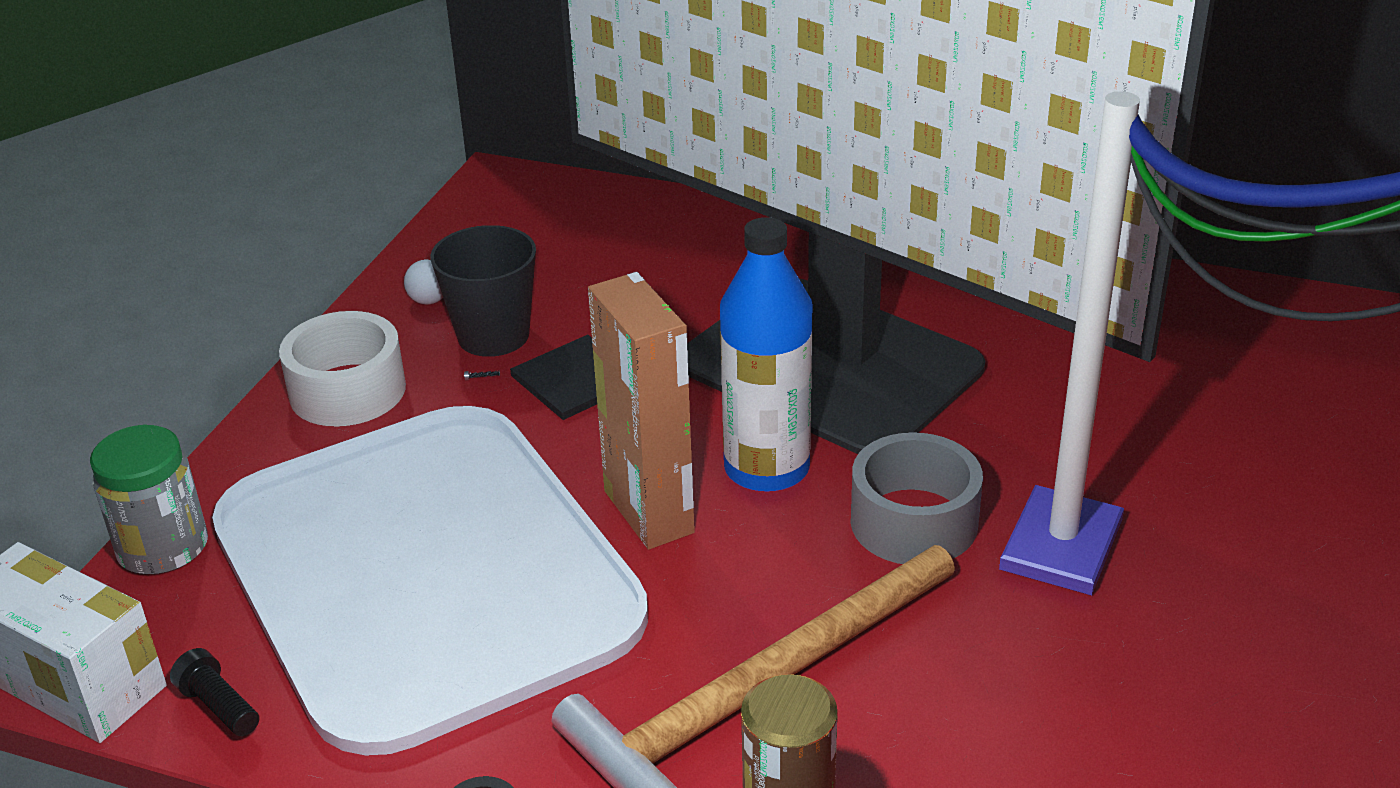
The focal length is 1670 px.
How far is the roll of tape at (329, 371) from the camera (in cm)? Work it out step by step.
True size ≈ 9.3 cm
Opposite edges: (285, 380), (400, 357)
Size in the image = √((400 - 285)² + (380 - 357)²) = 117 px
Depth = focal length × true size / size in the image = 1670 × 9.3 / 117 = 132.7 cm
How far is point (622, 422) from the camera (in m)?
1.186
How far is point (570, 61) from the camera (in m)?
1.416
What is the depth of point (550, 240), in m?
1.574
